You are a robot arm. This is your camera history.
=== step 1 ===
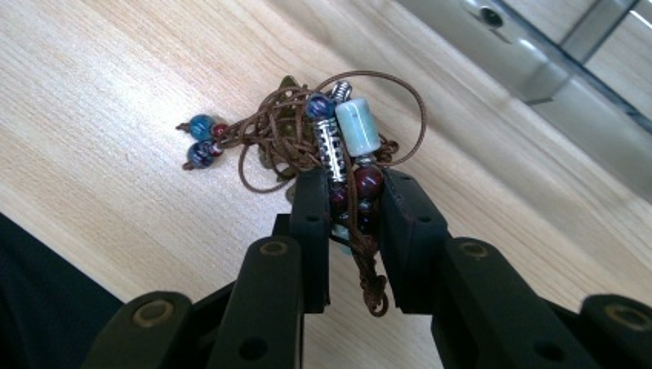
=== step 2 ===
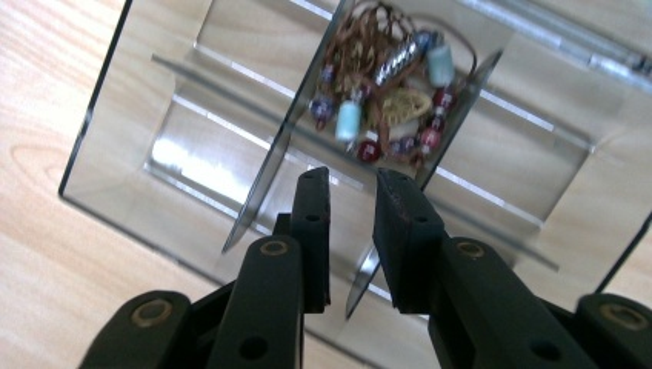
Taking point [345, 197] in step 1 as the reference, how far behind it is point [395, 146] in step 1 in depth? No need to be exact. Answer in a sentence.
Behind point [345, 197] in step 1, at a greater camera distance, sits point [395, 146] in step 1, by 27 millimetres.
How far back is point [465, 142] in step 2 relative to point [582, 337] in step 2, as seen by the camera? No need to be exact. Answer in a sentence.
How much farther point [465, 142] in step 2 is than point [582, 337] in step 2 from the camera: 90 millimetres.
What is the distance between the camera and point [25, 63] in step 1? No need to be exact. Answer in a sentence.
Along the camera's viewing axis, point [25, 63] in step 1 is 131 millimetres out.
